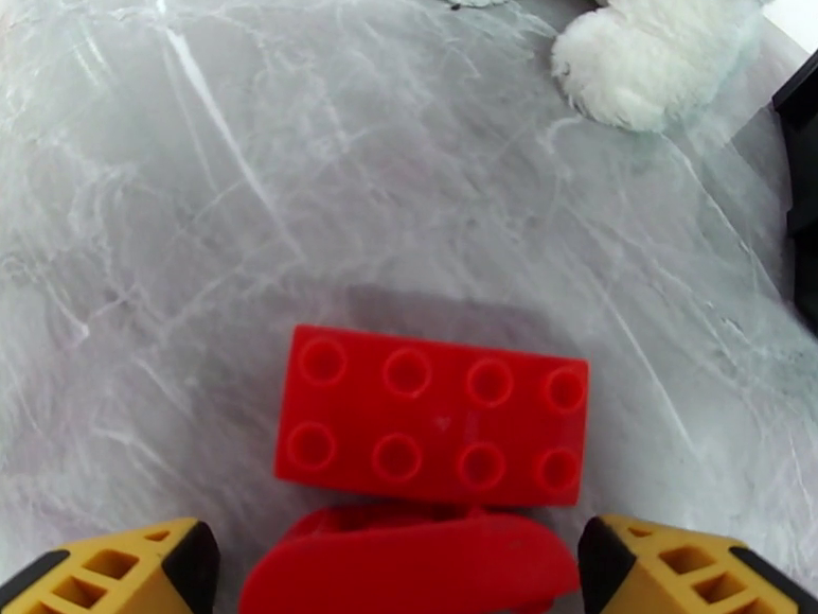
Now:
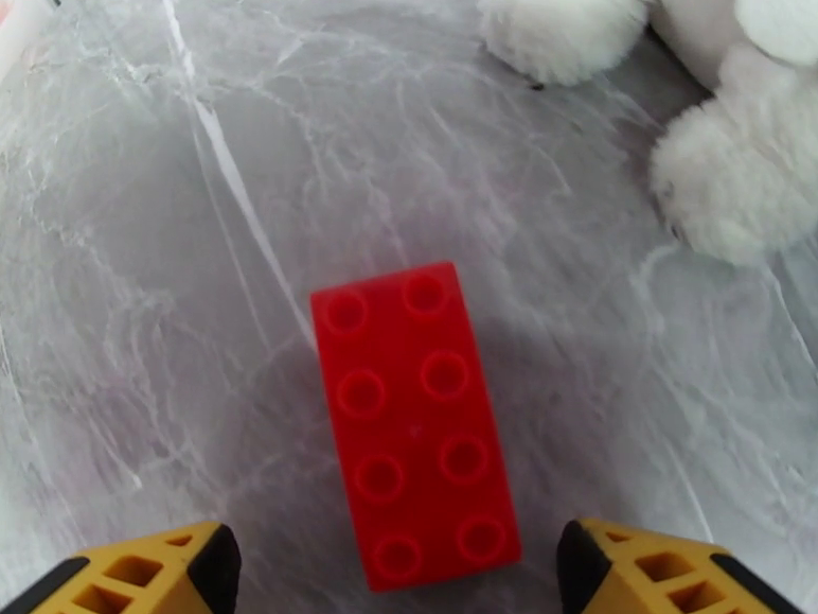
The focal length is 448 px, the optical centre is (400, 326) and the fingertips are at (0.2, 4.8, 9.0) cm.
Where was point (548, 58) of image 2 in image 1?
out of view
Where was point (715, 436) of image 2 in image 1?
[637, 272]
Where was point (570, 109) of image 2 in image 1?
[483, 23]
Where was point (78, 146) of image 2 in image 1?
[58, 73]
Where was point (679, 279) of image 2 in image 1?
[584, 143]
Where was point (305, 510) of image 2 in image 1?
[240, 328]
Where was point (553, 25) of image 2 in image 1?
out of view
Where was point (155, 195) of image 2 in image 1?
[126, 97]
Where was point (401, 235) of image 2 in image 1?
[334, 105]
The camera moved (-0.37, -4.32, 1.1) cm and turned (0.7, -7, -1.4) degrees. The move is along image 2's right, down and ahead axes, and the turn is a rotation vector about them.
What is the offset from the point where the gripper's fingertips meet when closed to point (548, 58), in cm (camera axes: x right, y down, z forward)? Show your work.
Match in image 1: out of view, so can't triangulate
Estimated depth ~ 11.3 cm
Right of the camera ~ 4.6 cm
Down from the camera ~ -8.3 cm
From the fingertips = (right, down, depth) - fingertips = (4.6, -8.3, 11.3) - (0.2, 4.8, 9.0) = (4.4, -13.1, 2.3) cm
Between the fingers? no
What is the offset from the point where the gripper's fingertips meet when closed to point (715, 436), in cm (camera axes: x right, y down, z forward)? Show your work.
Match in image 1: (637, 272)
Lens distortion: too large to triangulate
Estimated depth ~ 9.7 cm
Right of the camera ~ 8.8 cm
Down from the camera ~ 3.0 cm
From the fingertips = (right, down, depth) - fingertips = (8.8, 3.0, 9.7) - (0.2, 4.8, 9.0) = (8.6, -1.8, 0.7) cm
Between the fingers? no
